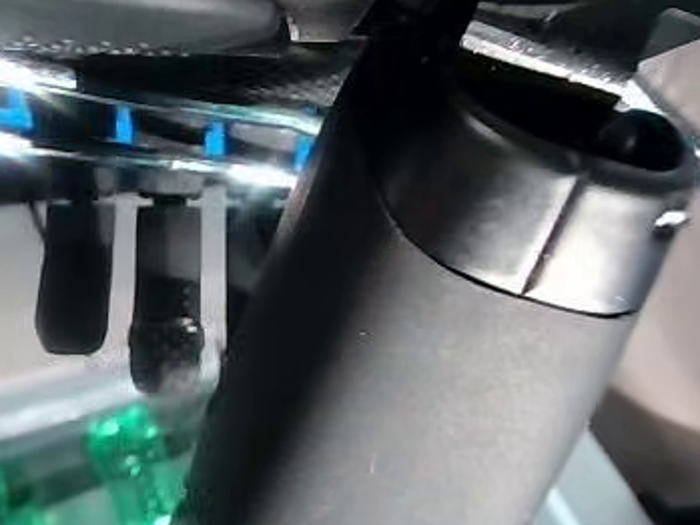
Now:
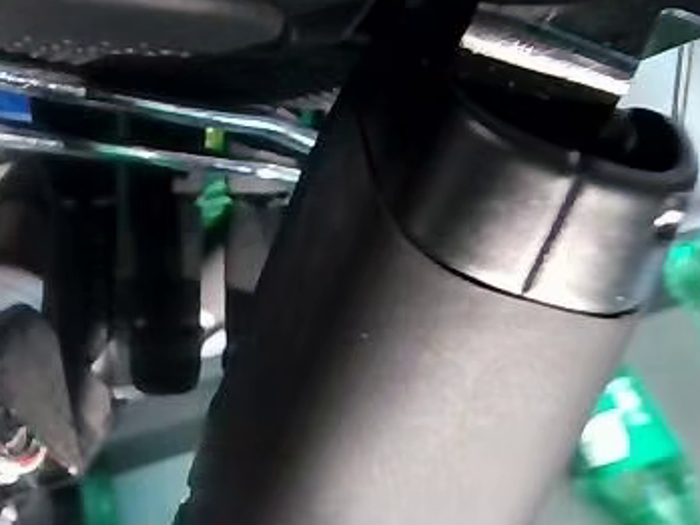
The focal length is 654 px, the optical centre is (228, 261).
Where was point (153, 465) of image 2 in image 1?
out of view
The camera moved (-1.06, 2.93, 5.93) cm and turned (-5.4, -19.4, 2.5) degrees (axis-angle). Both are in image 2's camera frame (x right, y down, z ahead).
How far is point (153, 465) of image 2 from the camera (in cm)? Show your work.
In image 1: out of view, so can't triangulate
Estimated depth ~ 60.1 cm
